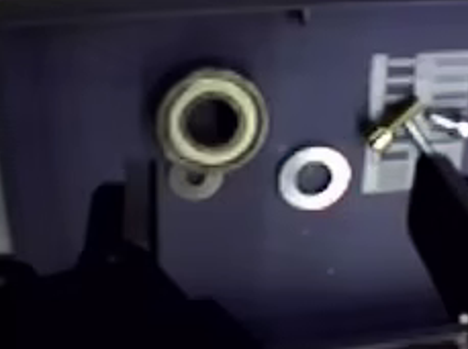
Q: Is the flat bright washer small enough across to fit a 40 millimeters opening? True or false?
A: true
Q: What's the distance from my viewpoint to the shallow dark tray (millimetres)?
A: about 242 millimeters
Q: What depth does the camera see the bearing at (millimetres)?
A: about 246 millimeters
